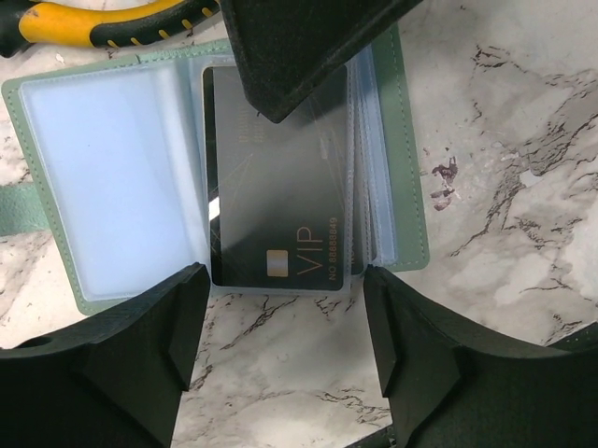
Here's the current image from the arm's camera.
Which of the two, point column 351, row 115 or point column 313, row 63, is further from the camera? Point column 351, row 115
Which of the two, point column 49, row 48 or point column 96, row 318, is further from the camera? Point column 49, row 48
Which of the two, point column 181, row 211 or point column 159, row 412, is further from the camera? Point column 181, row 211
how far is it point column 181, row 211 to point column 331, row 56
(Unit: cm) ~10.0 cm
